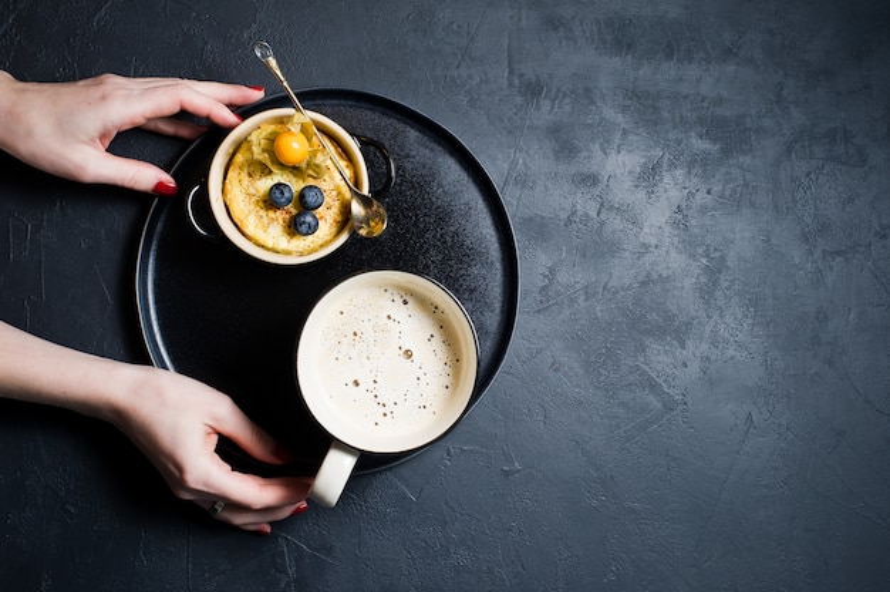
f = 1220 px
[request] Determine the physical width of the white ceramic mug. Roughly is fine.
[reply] 11 centimetres
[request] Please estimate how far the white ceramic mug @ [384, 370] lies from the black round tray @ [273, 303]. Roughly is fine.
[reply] 9 centimetres
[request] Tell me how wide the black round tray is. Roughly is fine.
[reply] 25 centimetres
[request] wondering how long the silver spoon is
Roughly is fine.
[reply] 14 centimetres
